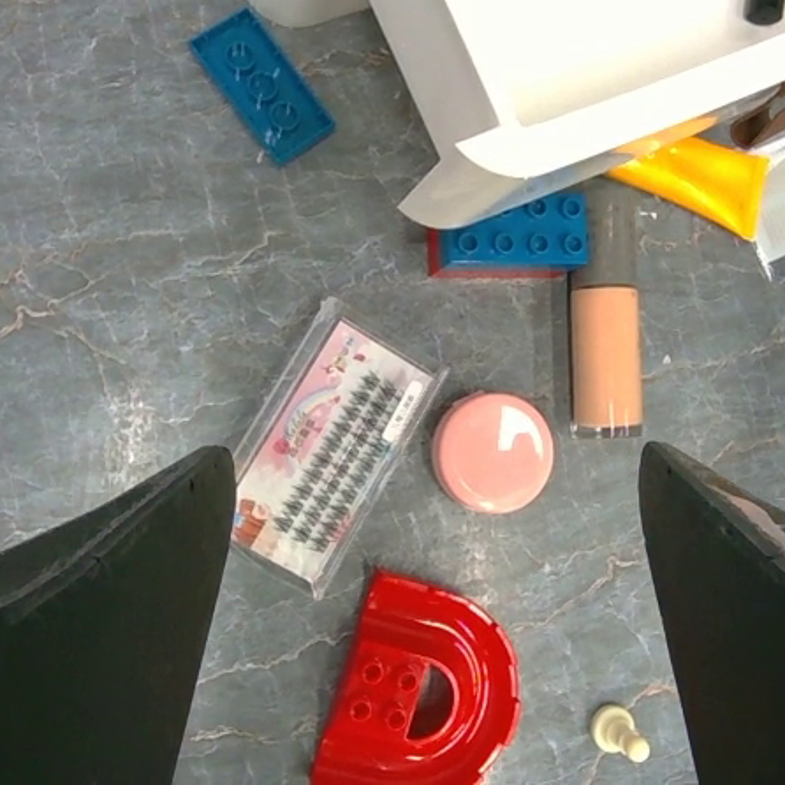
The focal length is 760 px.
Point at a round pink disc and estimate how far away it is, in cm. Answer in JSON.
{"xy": [490, 442], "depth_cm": 34.3}
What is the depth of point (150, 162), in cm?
33.0
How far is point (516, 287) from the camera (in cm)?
36.9
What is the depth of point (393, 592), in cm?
33.2
